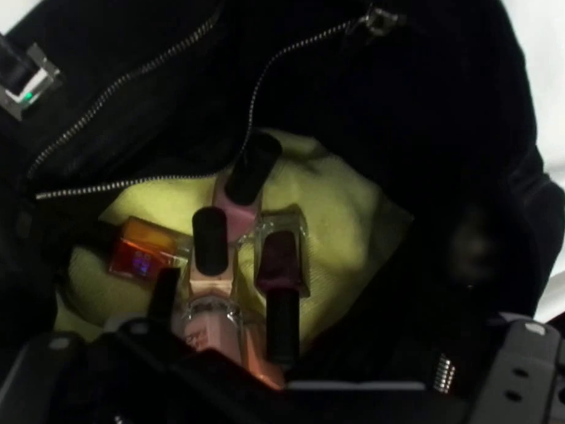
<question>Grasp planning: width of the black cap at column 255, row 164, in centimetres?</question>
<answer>Around 1.8 cm</answer>
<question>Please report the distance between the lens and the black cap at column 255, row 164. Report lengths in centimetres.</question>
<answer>Around 21.9 cm</answer>
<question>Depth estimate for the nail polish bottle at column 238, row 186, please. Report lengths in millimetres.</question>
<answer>Around 229 mm</answer>
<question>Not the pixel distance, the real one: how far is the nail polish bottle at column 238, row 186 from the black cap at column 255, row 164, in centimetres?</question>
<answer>Around 1.6 cm</answer>
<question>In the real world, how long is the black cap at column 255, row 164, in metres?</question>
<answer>Around 0.039 m</answer>
